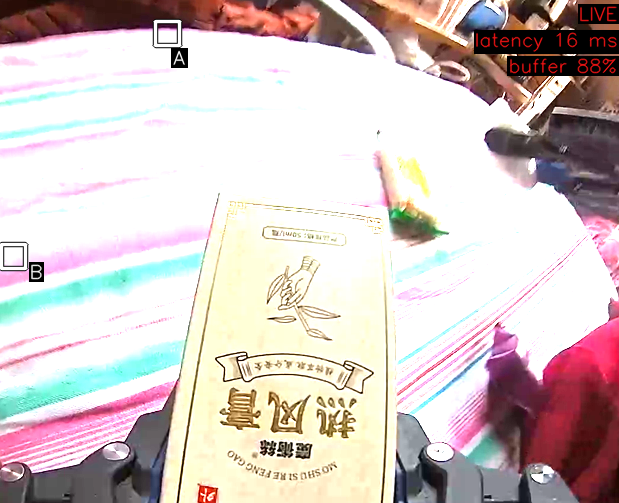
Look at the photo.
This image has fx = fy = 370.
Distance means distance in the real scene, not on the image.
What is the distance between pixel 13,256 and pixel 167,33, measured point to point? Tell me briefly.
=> They're about 30.3 cm apart.
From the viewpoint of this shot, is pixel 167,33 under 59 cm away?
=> yes
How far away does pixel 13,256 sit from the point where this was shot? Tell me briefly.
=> 14.2 cm from the camera.
